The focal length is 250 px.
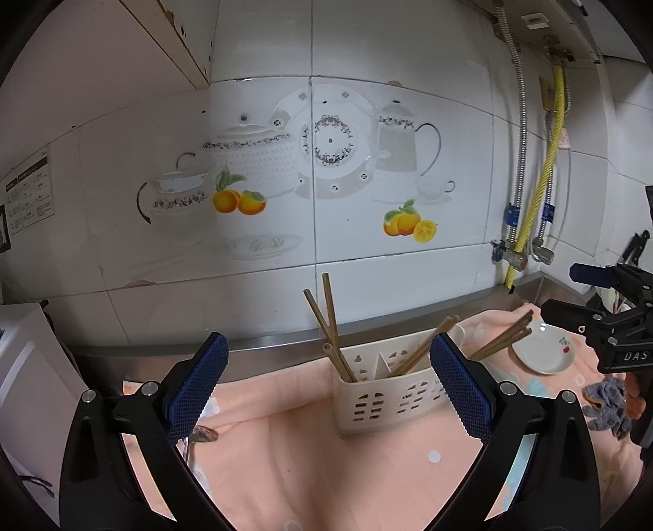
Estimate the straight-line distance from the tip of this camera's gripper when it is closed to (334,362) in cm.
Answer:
17.3

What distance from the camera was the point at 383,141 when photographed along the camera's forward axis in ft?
0.987

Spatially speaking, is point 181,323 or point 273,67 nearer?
point 273,67

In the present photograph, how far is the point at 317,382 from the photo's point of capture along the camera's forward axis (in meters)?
0.361

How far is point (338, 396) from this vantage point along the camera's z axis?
27.5cm

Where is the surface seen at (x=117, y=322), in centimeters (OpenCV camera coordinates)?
(-33.9, 9.4, 28.9)

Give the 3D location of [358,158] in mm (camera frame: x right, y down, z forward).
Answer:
(38, -136, 302)

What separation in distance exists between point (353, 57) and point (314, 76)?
0.201 feet

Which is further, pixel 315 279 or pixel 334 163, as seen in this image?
pixel 315 279

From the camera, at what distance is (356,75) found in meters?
0.255

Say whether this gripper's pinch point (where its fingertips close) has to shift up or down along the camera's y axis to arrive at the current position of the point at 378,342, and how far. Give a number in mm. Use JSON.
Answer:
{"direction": "down", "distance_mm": 67}

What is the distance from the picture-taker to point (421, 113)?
29.7 cm

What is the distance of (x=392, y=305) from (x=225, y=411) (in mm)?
328

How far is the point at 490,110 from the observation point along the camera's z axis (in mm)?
318

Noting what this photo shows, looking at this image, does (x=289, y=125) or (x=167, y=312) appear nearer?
(x=289, y=125)

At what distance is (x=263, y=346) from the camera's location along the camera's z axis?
0.343 meters

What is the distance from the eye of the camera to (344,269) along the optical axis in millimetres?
360

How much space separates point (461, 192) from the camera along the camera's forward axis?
14.36 inches

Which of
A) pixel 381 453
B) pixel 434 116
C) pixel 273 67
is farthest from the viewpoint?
pixel 434 116

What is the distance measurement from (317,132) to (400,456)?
0.450 meters

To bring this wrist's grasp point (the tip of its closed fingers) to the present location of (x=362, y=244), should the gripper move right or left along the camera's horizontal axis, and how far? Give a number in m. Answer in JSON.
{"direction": "right", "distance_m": 0.048}

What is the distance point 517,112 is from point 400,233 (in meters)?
0.384

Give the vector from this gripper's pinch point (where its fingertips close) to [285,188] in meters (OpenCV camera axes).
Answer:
(-0.052, -0.127, 0.163)

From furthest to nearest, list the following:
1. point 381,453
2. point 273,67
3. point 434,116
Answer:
point 434,116, point 381,453, point 273,67

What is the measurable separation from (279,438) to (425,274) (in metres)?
0.354

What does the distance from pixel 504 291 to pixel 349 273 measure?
1.275 ft

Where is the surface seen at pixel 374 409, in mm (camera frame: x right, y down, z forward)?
(58, 186, 282)
